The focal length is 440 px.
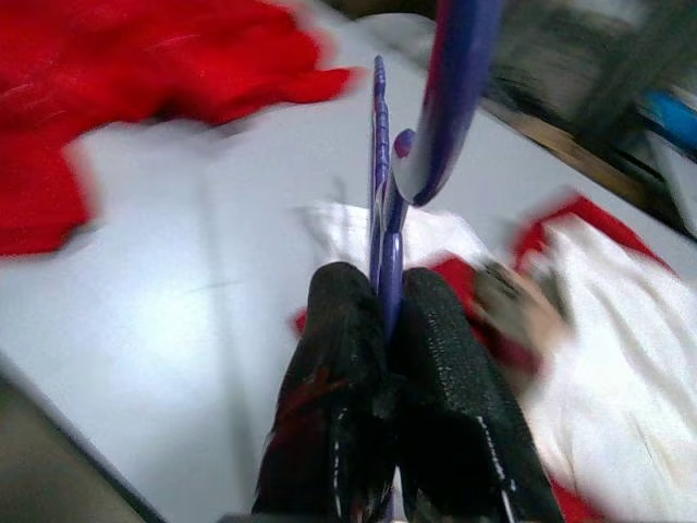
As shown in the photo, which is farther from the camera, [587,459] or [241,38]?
[241,38]

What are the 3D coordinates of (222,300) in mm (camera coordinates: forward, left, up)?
(236, 67, -23)

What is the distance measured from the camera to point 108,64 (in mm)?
327

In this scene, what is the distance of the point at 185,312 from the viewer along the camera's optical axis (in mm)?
222

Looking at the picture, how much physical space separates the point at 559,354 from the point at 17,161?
1.082 ft

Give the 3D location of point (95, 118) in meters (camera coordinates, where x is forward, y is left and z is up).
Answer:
(0.302, 0.174, 0.095)

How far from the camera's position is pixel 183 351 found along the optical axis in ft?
0.68

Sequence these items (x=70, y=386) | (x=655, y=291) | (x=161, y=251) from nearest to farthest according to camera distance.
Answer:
1. (x=70, y=386)
2. (x=161, y=251)
3. (x=655, y=291)

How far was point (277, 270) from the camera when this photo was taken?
10.50 inches

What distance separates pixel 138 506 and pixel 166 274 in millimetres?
113

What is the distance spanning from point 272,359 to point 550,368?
0.15 m

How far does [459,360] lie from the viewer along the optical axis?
0.209ft

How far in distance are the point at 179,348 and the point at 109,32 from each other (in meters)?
0.26

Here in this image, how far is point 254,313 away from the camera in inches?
9.35

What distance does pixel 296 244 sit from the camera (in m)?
0.29

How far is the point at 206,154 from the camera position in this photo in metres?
0.33

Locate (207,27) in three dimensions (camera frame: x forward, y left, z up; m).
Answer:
(0.398, 0.128, 0.207)

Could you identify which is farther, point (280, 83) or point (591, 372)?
point (280, 83)

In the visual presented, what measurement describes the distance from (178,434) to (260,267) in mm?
109

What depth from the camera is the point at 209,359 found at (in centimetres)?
20.8

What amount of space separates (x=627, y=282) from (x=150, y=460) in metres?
0.35

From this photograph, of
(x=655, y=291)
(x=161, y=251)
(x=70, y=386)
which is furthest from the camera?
(x=655, y=291)
